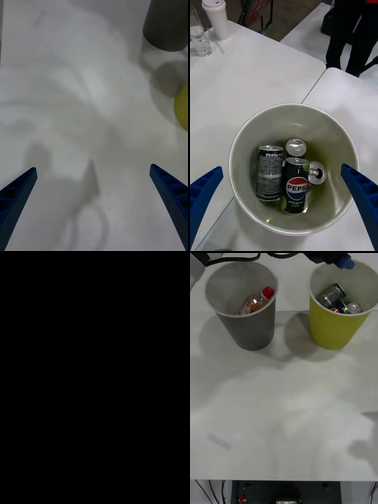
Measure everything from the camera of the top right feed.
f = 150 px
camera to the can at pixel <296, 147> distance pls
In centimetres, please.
36.1 cm.

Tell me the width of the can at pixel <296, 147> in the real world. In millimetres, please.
48 mm.

